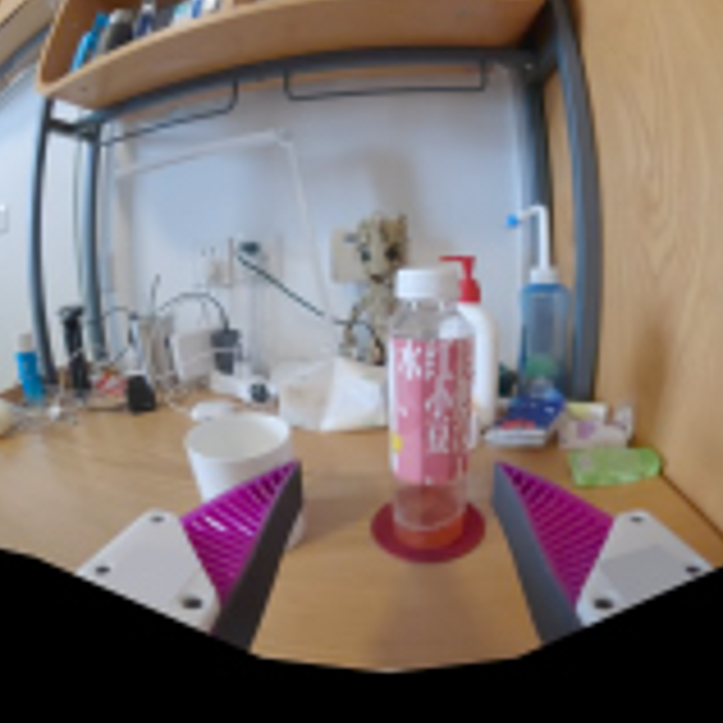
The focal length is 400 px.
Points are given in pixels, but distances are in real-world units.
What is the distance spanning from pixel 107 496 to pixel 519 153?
2.421 ft

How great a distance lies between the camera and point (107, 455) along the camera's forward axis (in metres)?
0.393

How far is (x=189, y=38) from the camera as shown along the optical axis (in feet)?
1.139

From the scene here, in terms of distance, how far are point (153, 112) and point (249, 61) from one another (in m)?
0.254

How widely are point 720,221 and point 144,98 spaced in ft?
2.527

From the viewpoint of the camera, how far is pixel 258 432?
0.994 ft

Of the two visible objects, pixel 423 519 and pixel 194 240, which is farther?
pixel 194 240

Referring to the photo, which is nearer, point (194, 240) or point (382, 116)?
point (382, 116)

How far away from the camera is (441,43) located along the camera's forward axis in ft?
1.383

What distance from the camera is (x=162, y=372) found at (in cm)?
58.0

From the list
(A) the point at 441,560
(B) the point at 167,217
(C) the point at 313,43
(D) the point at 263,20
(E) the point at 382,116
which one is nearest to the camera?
(A) the point at 441,560

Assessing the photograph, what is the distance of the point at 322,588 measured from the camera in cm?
23.5

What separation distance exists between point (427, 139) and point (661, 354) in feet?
1.604

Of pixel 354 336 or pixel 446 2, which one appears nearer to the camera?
pixel 446 2

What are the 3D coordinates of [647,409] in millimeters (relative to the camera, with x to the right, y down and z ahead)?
(285, 59, 327)

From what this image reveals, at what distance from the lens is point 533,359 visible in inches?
19.36

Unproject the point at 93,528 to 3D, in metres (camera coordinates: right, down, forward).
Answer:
(-0.235, 0.155, 0.264)

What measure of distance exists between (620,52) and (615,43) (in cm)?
1.4

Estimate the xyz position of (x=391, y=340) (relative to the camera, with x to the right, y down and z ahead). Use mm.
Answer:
(17, -12, 236)

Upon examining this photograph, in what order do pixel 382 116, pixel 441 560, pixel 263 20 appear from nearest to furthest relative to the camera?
pixel 441 560
pixel 263 20
pixel 382 116

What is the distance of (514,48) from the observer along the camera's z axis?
0.414 meters

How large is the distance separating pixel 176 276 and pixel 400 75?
0.528 meters

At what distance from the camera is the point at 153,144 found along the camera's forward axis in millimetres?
613
